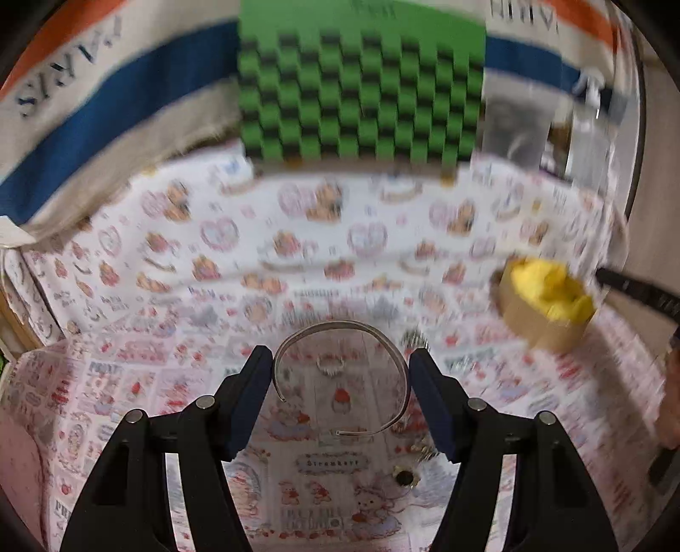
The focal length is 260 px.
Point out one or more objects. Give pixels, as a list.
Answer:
- silver bangle [340,373]

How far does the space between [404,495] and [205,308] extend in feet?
0.79

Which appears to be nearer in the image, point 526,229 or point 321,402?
point 321,402

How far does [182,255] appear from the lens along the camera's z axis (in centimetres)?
22.0

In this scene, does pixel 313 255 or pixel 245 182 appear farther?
pixel 313 255

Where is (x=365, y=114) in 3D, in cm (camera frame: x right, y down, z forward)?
(1.9, -11.5, 14.9)

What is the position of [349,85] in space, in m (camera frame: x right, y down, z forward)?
(0.007, -0.130, 0.134)

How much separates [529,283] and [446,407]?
10.56 inches

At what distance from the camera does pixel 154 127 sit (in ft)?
0.50

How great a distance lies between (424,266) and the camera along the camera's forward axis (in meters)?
0.26

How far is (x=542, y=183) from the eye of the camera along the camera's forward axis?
212mm

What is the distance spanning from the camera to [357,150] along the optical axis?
16.7cm

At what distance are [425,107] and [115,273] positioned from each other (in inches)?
13.17

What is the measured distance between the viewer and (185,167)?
17.8cm

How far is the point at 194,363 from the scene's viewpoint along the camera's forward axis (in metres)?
0.19

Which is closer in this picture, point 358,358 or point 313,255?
point 358,358

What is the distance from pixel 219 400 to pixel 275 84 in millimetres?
176

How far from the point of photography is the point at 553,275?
0.24 meters
